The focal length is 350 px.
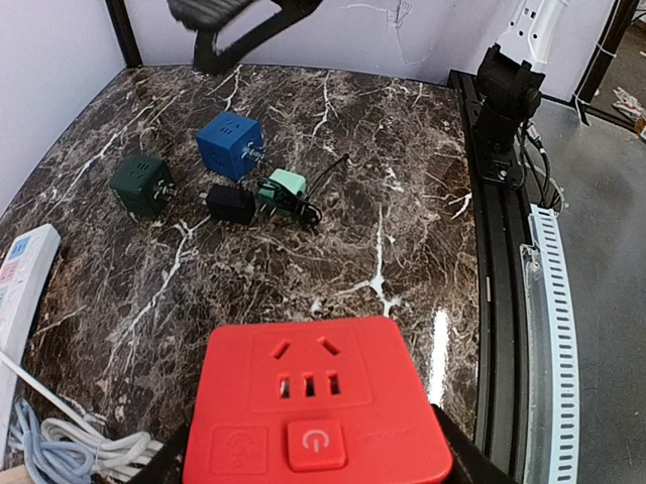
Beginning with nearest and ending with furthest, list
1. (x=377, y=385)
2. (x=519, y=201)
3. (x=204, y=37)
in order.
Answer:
(x=377, y=385)
(x=204, y=37)
(x=519, y=201)

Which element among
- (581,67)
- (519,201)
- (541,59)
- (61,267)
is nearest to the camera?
(541,59)

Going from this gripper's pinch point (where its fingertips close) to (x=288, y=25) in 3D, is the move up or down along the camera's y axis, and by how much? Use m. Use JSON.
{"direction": "up", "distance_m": 0.180}

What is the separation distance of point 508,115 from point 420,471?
18.46 inches

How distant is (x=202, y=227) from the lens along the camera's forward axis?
389mm

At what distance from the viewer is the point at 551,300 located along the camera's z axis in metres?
0.33

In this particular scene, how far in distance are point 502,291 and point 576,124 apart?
1.505 feet

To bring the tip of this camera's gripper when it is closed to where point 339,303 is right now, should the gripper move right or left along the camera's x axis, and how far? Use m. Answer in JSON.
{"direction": "right", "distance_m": 0.022}

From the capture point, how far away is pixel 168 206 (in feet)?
1.33

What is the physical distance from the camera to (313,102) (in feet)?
1.71

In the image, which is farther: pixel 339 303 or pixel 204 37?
pixel 339 303

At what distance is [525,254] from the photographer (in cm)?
36.0

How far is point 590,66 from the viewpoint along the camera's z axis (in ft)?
1.54

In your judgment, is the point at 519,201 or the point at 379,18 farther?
the point at 379,18

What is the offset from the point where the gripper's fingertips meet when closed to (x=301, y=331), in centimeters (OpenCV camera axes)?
(-0.6, -2.8, 0.9)

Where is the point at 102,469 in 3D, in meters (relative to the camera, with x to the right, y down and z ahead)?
(-0.172, 0.184, 0.203)

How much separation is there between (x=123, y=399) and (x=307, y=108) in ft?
1.53

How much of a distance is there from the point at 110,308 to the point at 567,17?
0.85 meters

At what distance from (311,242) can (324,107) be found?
254 millimetres

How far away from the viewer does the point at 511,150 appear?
1.471 ft

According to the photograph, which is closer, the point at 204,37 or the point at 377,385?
the point at 377,385

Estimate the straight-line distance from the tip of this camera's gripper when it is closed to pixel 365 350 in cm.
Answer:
2.7

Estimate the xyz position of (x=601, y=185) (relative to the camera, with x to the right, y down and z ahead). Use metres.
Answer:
(0.471, -0.096, 0.428)

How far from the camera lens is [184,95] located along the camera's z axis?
54.9 cm

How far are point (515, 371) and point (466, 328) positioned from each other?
0.229 feet

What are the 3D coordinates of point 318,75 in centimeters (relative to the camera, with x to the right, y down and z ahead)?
(0.7, -30.1, 57.1)

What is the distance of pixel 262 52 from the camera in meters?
0.65
